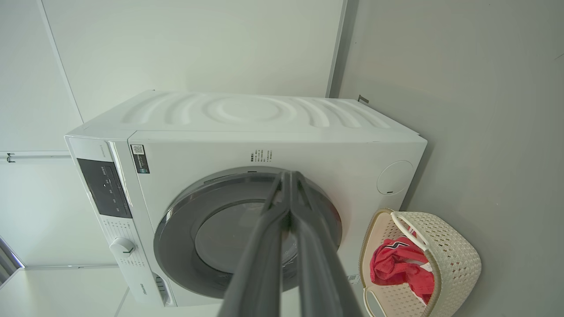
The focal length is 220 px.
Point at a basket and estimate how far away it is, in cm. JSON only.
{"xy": [451, 253], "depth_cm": 41.2}
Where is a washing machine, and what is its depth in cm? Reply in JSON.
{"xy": [181, 155], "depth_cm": 44.5}
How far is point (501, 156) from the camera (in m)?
0.402
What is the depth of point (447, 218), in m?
0.514
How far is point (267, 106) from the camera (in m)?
0.686
